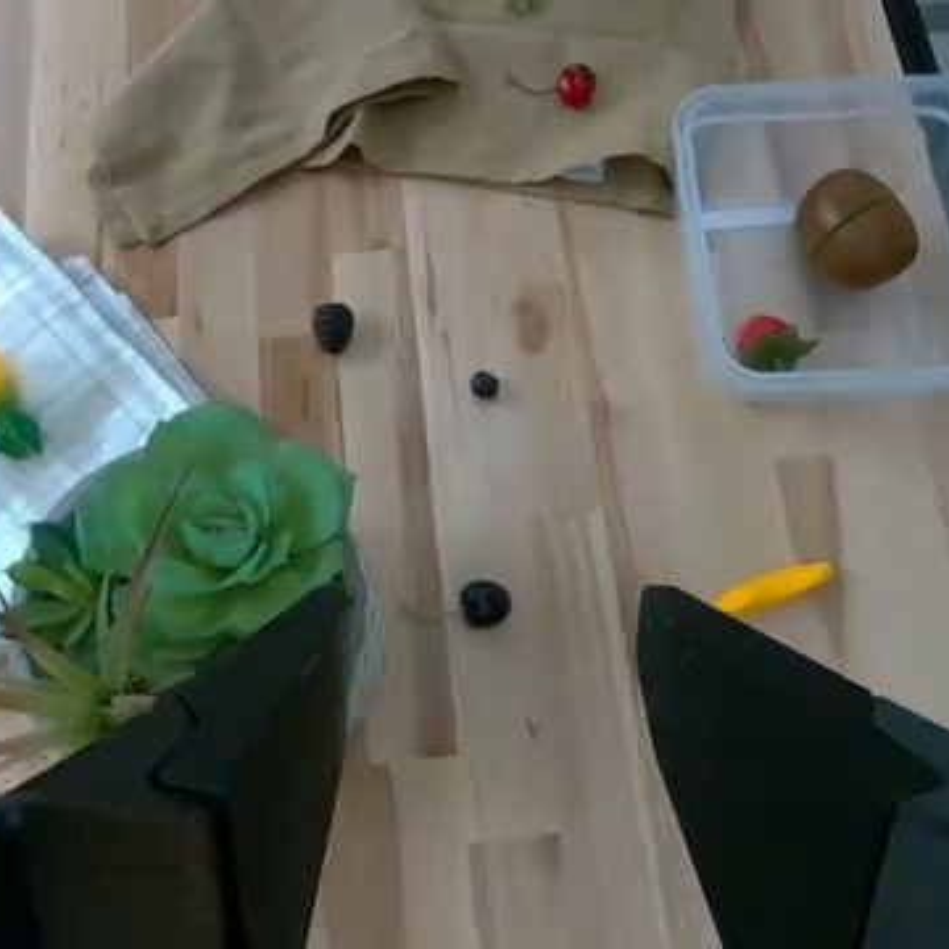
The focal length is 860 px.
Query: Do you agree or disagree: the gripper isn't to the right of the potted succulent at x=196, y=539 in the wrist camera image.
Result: disagree
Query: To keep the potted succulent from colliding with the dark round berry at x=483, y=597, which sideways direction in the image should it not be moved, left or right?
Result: right
